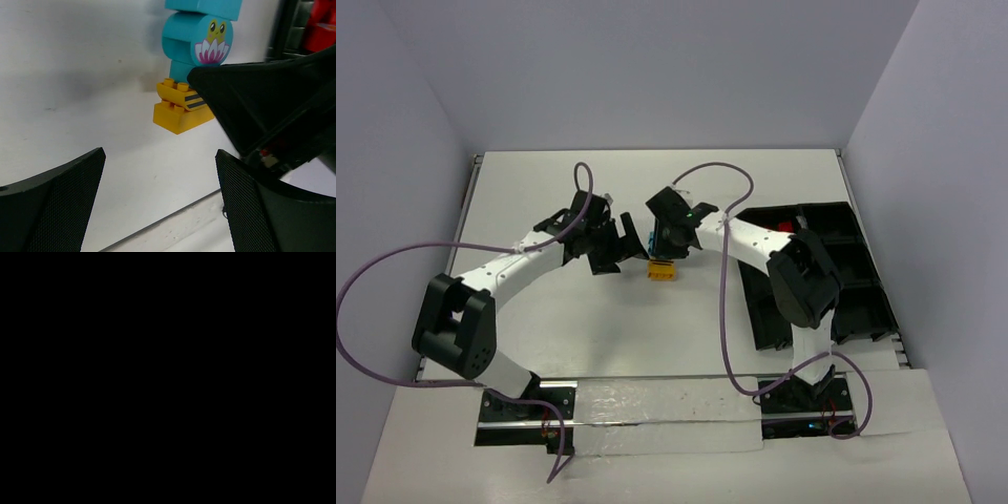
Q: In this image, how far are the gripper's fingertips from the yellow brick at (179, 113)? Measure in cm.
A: 4 cm
